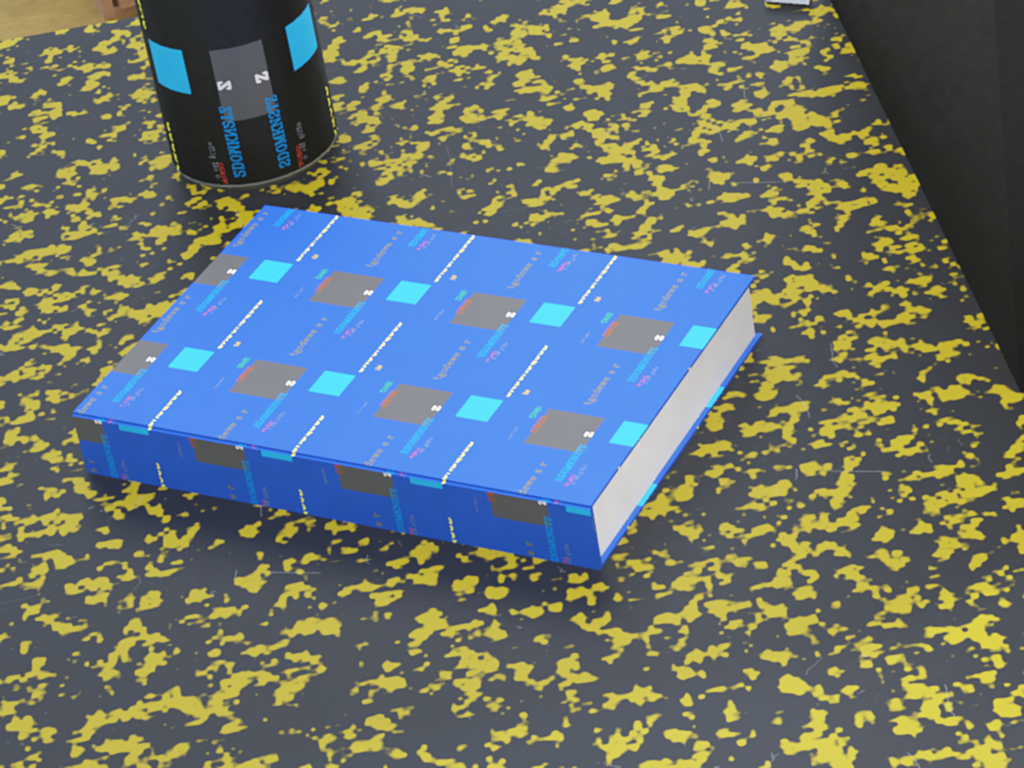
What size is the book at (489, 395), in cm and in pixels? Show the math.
Physical size ≈ 20.1 cm
Edge pixels: (136, 344), (699, 426)
Apparent size = √((699 − 136)² + (426 − 344)²) = 569 px
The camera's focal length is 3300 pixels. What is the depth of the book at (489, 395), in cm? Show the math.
Depth = focal length × physical size ÷ apparent size = 3300 × 20.1 ÷ 569 = 116.6 cm
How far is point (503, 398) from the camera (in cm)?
109.0
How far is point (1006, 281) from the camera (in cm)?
108.0
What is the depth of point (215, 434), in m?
1.10
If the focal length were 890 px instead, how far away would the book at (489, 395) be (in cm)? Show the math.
Depth = focal length × physical size ÷ apparent size = 890 × 20.1 ÷ 569 = 31.4 cm
